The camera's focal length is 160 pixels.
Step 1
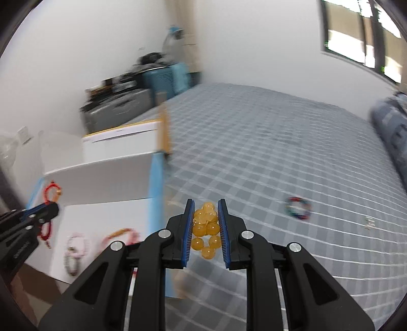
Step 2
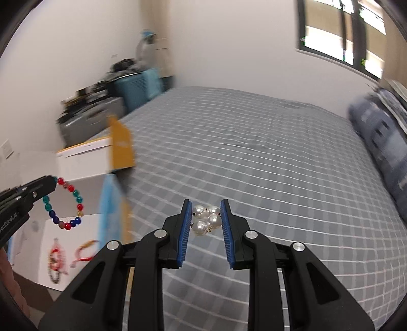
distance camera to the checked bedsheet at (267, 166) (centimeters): 48.7
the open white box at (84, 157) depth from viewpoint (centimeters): 43.3
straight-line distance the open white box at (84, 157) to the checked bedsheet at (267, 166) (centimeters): 64.0
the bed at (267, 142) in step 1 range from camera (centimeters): 54.2
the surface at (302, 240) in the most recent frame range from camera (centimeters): 26.8
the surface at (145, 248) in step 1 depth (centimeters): 6.2
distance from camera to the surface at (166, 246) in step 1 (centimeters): 6.9
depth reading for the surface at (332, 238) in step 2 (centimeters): 25.3
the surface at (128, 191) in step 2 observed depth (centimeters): 38.5
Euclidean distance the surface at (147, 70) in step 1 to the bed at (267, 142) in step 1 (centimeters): 91.5
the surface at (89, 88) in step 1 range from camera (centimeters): 67.1
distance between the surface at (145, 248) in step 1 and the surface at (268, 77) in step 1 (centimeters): 120.2
